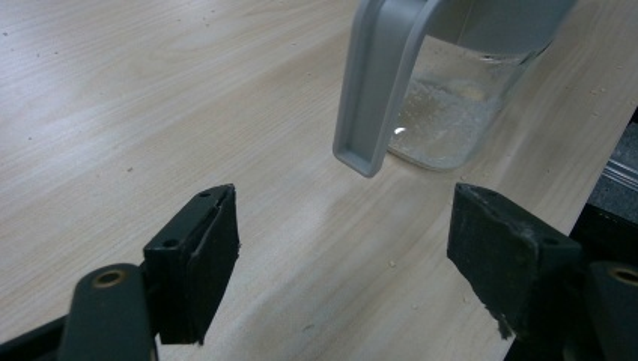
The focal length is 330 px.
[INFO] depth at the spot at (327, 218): 15 cm.
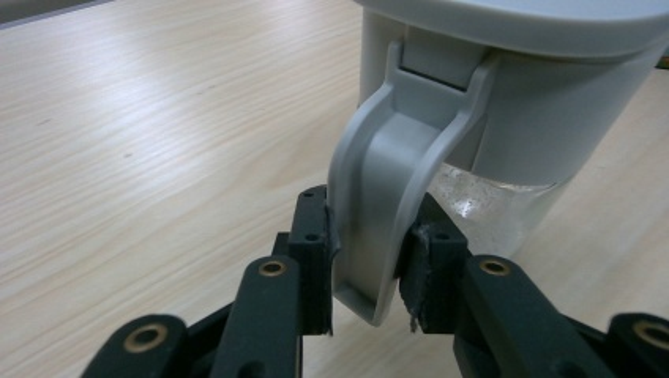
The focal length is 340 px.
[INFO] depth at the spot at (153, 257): 16 cm.
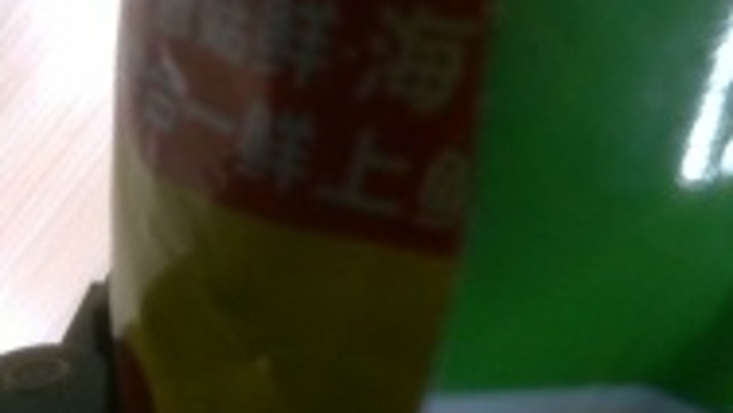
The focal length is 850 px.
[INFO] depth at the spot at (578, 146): 5 cm.
